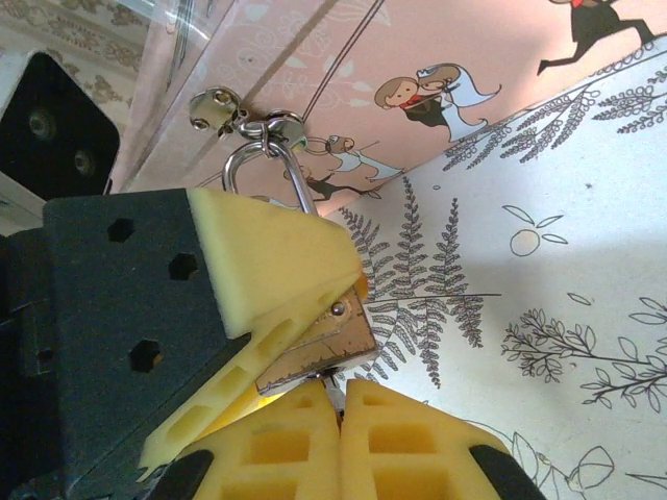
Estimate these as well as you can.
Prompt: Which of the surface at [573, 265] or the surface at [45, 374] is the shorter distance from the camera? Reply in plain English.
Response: Checking the surface at [573, 265] against the surface at [45, 374], the one with less depth is the surface at [45, 374].

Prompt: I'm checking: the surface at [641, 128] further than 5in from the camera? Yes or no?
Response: No.

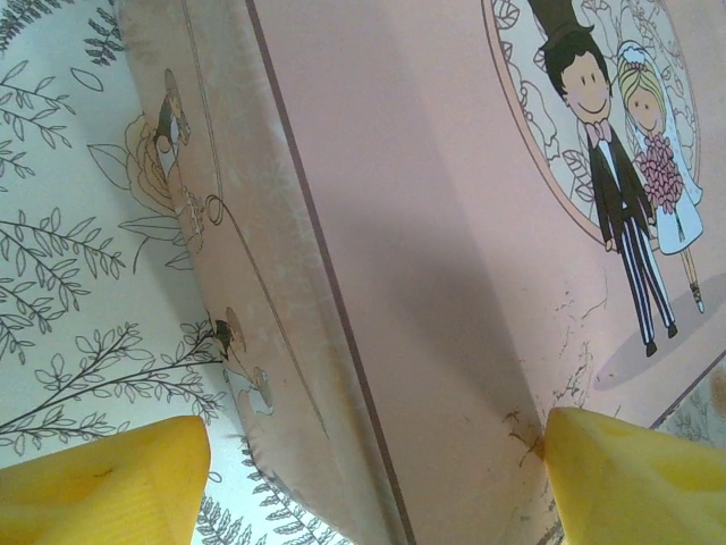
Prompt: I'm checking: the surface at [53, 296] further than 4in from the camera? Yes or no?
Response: Yes.

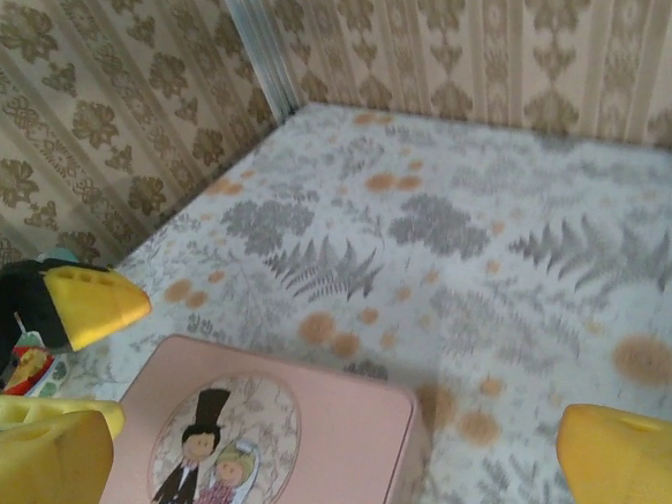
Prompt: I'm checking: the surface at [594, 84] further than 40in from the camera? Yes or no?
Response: No.

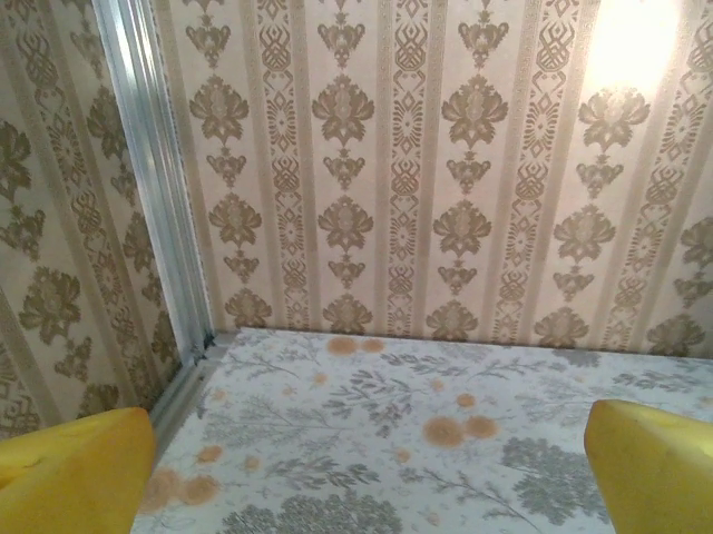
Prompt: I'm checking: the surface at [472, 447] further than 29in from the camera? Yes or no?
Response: No.

